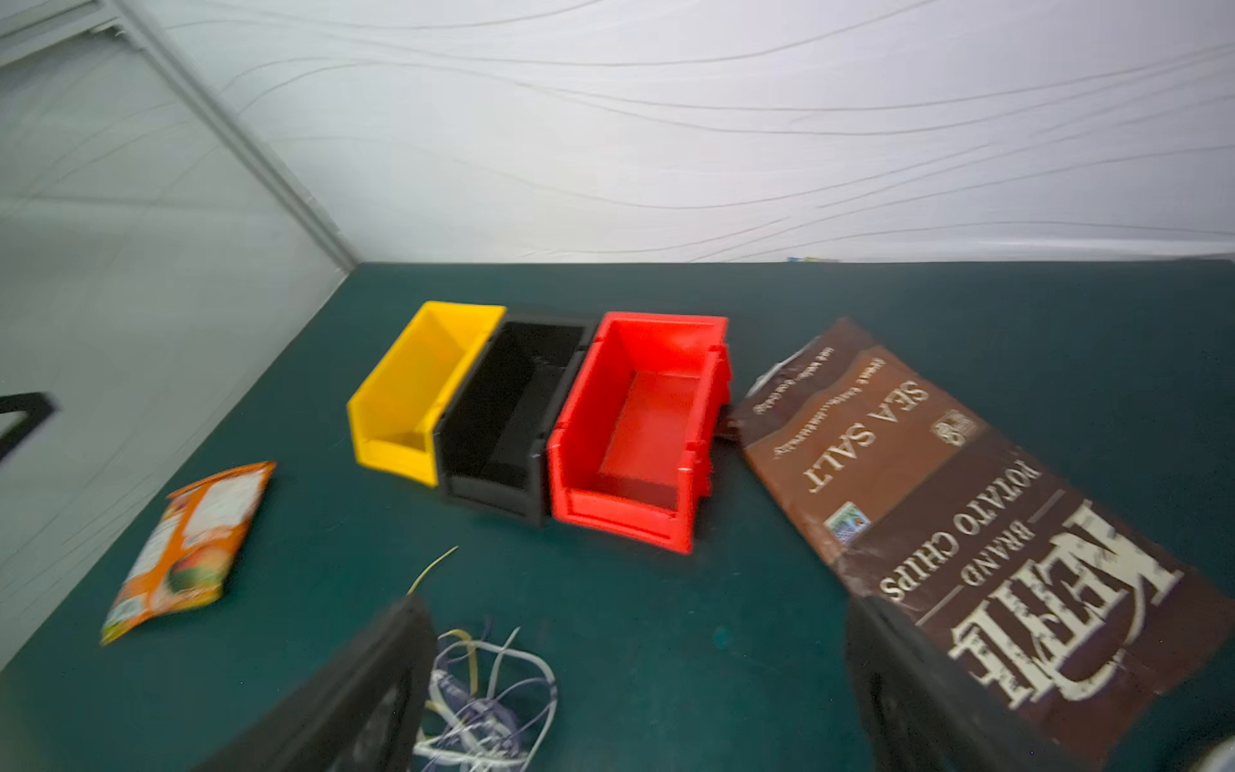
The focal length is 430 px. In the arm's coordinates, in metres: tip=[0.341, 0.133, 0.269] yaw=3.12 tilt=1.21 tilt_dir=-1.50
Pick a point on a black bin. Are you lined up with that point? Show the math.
Black bin: at (491, 435)
Spot straight below the gripper: (732, 737)
Offset right in the picture: about -0.220 m
Offset up in the picture: about 0.241 m
Picture right, in the arm's axes = (cos(yaw), sin(yaw)) = (cos(3.12), sin(3.12)) = (-1.000, 0.022)
Picture up, in the arm's axes = (-sin(yaw), cos(yaw)) = (-0.022, -1.000)
Move = offset right * picture right + offset up * picture up = -0.220 * (-1.000, 0.022) + 0.241 * (-0.022, -1.000) = (0.215, -0.246) m
Target = tip + move = (0.341, 0.133) + (0.215, -0.246) = (0.556, -0.113) m
Distance to move = sqrt(0.215^2 + (-0.246)^2) = 0.327 m
Lined up (within 0.02 m)? 0.327 >= 0.02, so no
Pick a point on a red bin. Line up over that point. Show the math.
Red bin: at (637, 422)
Spot straight below the gripper: (732, 737)
Offset right in the picture: about -0.061 m
Offset up in the picture: about 0.238 m
Picture right, in the arm's axes = (cos(yaw), sin(yaw)) = (cos(3.12), sin(3.12)) = (-1.000, 0.022)
Picture up, in the arm's axes = (-sin(yaw), cos(yaw)) = (-0.022, -1.000)
Move = offset right * picture right + offset up * picture up = -0.061 * (-1.000, 0.022) + 0.238 * (-0.022, -1.000) = (0.056, -0.239) m
Target = tip + move = (0.341, 0.133) + (0.056, -0.239) = (0.397, -0.106) m
Distance to move = sqrt(0.056^2 + (-0.239)^2) = 0.245 m
Lined up before moving (within 0.02 m)? 0.245 >= 0.02, so no
